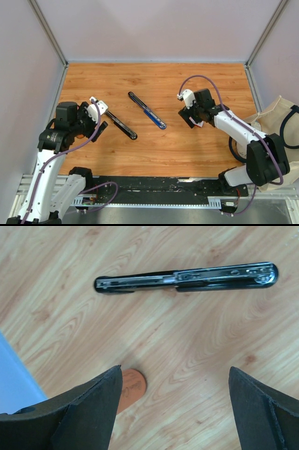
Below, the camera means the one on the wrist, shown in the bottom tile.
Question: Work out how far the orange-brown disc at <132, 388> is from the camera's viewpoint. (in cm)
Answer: Approx. 30.9 cm

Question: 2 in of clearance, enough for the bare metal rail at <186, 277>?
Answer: Yes

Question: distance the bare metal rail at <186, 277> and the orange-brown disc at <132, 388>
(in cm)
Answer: Approx. 18.1 cm

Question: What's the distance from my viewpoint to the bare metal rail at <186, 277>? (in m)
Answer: Approx. 0.313 m

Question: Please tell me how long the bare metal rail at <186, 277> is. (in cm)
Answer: Approx. 28.5 cm

